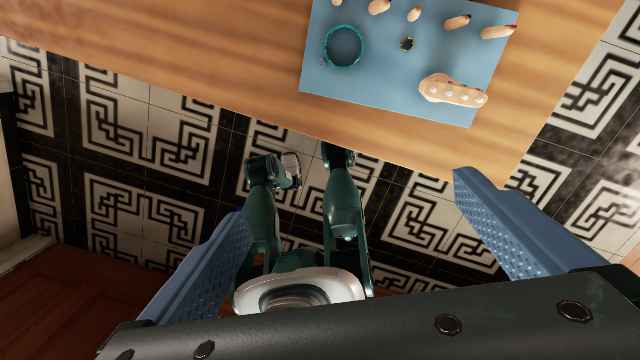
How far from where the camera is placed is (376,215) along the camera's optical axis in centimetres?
156.8

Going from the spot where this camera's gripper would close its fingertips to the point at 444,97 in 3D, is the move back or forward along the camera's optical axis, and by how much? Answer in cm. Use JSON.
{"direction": "forward", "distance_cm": 27.0}

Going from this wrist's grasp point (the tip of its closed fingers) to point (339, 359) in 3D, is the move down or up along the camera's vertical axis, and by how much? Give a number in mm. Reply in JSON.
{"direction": "down", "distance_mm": 18}

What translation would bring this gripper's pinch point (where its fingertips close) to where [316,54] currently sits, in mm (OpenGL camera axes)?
(-19, 244, -366)

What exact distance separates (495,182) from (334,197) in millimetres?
380

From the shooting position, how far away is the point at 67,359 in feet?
4.29

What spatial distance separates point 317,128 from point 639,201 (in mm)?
1813

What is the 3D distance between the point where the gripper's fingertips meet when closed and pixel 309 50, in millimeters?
444

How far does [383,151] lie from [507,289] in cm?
55.0

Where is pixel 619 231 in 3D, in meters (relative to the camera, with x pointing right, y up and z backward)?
(1.573, -0.270, -1.486)

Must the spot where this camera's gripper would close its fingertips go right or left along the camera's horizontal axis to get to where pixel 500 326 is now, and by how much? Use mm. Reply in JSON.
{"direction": "right", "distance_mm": 19}

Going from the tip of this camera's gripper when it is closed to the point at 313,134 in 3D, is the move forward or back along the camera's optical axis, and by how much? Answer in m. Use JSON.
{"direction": "forward", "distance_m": 0.438}

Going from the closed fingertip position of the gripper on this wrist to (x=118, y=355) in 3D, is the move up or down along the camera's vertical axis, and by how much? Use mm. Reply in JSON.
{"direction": "down", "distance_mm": 26}

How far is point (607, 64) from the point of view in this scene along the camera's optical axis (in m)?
1.19

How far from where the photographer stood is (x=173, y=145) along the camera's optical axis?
1497 mm

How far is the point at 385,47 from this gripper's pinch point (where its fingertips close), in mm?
445

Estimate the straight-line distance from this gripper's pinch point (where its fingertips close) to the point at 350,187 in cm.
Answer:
64.9

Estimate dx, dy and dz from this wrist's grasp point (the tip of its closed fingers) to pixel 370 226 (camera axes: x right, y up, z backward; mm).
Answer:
(272, -248, -1447)

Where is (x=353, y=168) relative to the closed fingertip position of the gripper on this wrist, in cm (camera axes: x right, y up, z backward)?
(16.1, 7.4, -131.5)

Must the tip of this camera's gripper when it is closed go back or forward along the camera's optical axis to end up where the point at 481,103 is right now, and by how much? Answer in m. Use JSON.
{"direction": "forward", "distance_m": 0.269}
